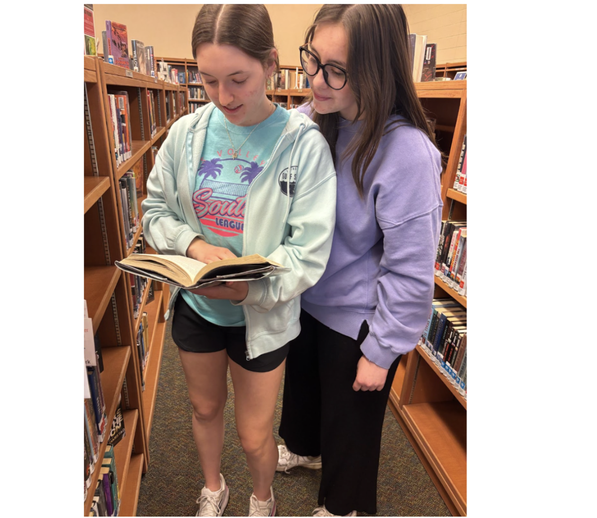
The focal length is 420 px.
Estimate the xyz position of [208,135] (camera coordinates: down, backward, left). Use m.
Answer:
(-0.34, -1.16, 0.25)

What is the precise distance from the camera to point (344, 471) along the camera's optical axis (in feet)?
4.74

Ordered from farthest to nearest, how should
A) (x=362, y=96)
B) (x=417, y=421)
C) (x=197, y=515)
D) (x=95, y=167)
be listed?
(x=417, y=421) > (x=197, y=515) > (x=95, y=167) > (x=362, y=96)

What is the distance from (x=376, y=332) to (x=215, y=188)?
0.59m

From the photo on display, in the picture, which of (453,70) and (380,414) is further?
(453,70)

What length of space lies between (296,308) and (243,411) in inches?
14.6

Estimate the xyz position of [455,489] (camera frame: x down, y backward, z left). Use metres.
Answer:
(0.93, -1.70, -0.64)

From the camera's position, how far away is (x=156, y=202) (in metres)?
1.21

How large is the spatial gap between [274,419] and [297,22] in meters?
8.09

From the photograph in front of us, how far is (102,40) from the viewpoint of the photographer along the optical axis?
2.11 meters

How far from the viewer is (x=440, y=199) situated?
43.6 inches

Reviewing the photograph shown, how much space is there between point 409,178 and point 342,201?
0.63 ft

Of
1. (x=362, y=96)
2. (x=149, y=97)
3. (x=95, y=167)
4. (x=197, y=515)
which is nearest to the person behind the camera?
(x=362, y=96)

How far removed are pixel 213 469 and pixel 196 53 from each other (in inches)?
53.9

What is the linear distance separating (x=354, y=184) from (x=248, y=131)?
32cm

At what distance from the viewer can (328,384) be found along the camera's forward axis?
1.37 metres

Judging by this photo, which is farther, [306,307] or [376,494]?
[376,494]

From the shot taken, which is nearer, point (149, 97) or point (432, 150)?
point (432, 150)

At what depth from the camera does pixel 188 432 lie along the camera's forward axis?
6.72 ft

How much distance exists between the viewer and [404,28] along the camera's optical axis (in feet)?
3.38

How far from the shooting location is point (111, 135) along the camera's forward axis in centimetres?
131

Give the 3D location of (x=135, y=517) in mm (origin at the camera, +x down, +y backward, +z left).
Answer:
(958, -1557, 605)

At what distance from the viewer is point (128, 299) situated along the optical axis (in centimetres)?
150
